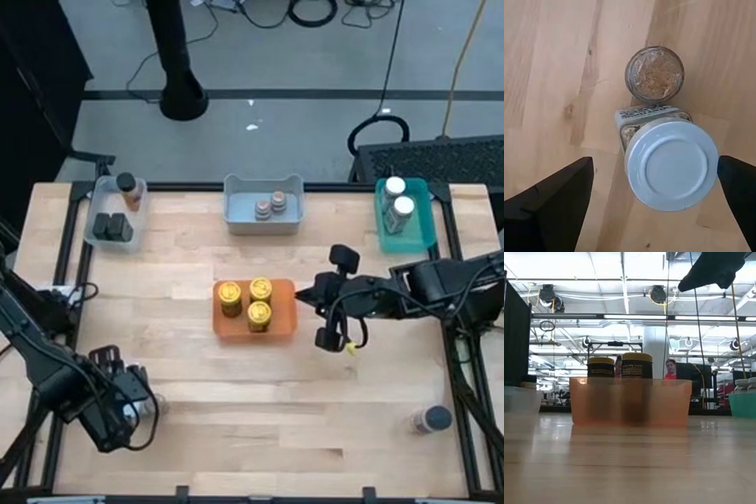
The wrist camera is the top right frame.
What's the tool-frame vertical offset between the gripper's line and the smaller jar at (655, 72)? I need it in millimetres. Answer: 39 up
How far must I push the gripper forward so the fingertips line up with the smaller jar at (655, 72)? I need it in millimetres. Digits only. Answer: 52
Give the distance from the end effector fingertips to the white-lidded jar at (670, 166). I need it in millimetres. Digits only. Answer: 10
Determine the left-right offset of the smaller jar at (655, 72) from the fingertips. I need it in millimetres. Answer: 5 to the right
